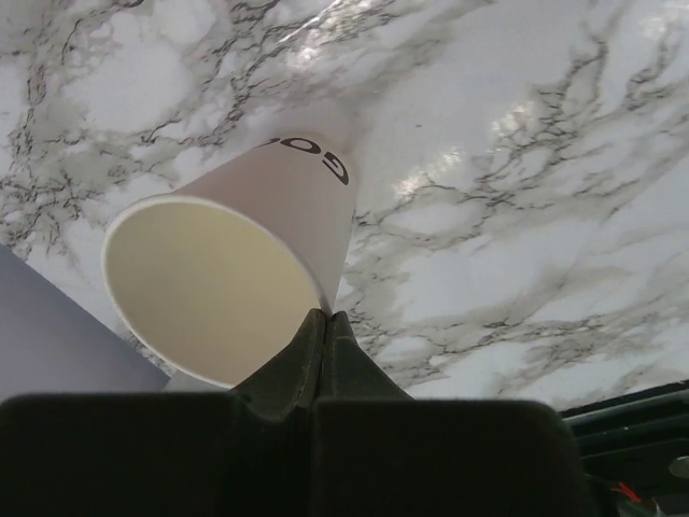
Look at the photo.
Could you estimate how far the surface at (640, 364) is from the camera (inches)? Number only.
10.9
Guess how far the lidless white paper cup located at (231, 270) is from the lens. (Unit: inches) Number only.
7.5
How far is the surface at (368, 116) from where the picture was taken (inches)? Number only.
8.5
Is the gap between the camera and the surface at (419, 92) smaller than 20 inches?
yes
